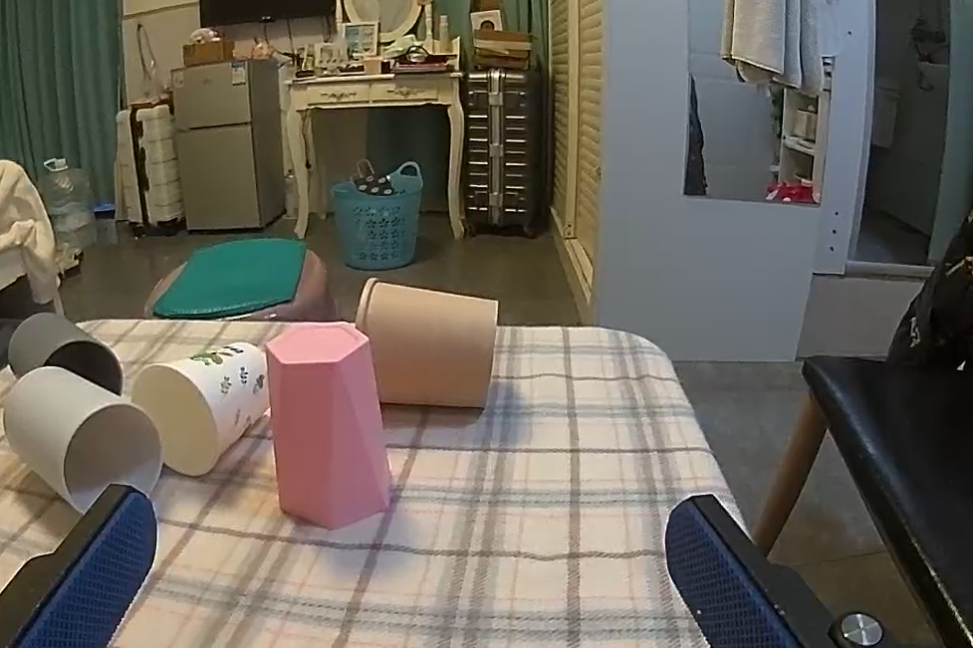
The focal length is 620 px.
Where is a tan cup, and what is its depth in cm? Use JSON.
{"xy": [433, 340], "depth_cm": 38.6}
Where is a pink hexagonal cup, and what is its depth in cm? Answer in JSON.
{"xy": [334, 480], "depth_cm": 30.7}
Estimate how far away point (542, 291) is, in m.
2.047
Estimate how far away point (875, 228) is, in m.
1.800
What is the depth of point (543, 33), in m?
2.591
